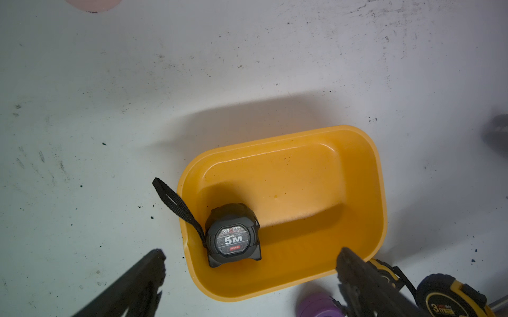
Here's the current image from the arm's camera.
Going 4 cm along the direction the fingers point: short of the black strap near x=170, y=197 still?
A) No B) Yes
B)
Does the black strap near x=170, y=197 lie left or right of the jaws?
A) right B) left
B)
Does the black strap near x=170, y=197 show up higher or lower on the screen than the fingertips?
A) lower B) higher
B)
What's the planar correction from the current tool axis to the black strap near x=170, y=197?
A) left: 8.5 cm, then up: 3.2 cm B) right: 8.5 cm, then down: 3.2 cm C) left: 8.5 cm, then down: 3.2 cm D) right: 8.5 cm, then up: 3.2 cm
C)
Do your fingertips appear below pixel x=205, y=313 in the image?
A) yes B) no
B)
